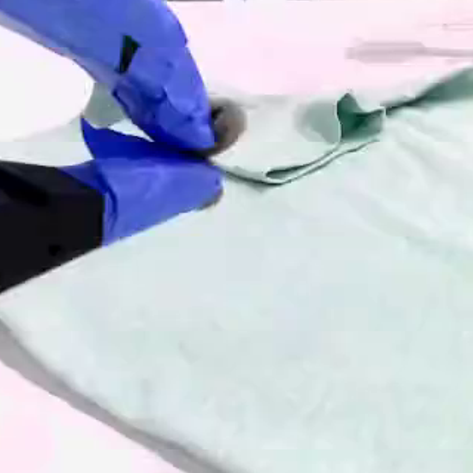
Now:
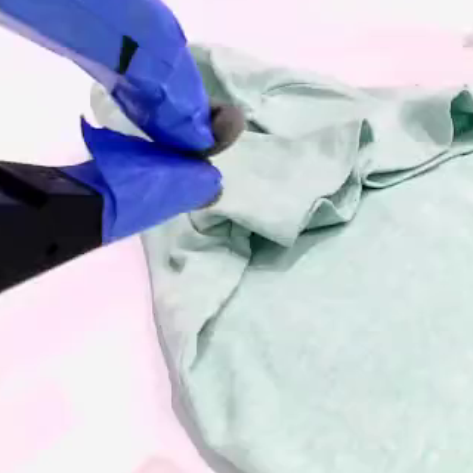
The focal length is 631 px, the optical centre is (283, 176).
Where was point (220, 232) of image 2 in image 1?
hidden
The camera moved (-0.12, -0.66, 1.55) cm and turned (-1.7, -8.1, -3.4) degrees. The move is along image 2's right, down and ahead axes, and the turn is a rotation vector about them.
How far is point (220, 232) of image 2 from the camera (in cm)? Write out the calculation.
Same point in image 1: hidden, so can't triangulate
Estimated depth ~ 16.6 cm
